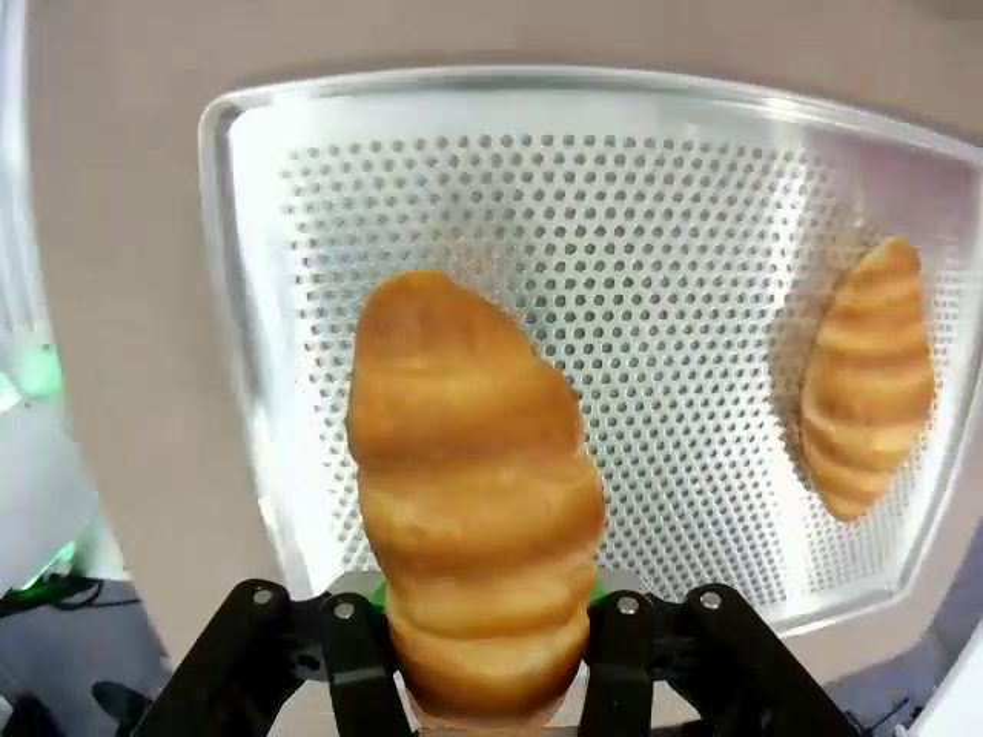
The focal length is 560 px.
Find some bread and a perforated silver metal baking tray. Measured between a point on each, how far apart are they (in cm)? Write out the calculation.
Bread: at (483, 502), depth ≈ 8.9 cm
Perforated silver metal baking tray: at (667, 223), depth ≈ 21.4 cm
Difference in the image plane ≈ 11.1 cm
Depth difference = 21.4 − 8.9 = 12.5 cm
Total distance = √(difference in the image plane² + depth difference²) = √(11.1² + 12.5²) = 16.7 cm
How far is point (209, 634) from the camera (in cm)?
8.9
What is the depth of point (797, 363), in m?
0.24
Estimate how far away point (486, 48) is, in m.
0.18
